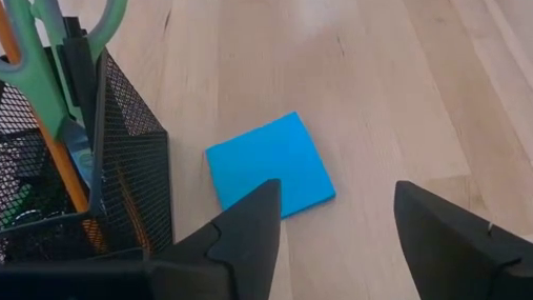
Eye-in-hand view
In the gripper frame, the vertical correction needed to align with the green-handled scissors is 3.2 cm up.
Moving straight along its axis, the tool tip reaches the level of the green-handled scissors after 7.1 cm.
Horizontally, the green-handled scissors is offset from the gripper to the left.
